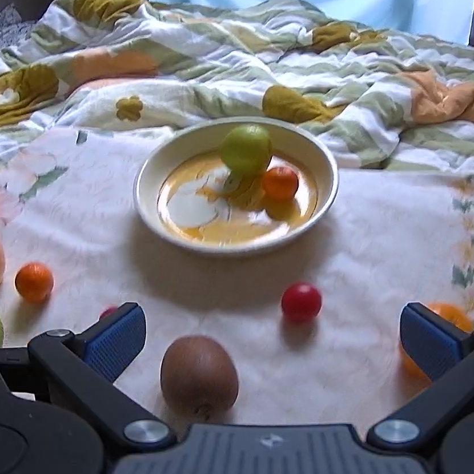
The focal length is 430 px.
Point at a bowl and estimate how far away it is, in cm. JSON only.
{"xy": [173, 171], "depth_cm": 44.8}
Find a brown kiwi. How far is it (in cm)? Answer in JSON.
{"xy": [199, 378], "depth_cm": 25.2}
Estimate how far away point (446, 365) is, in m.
0.097
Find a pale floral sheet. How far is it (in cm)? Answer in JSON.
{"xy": [398, 238], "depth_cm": 38.1}
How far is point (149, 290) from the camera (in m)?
0.348
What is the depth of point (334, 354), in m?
0.301
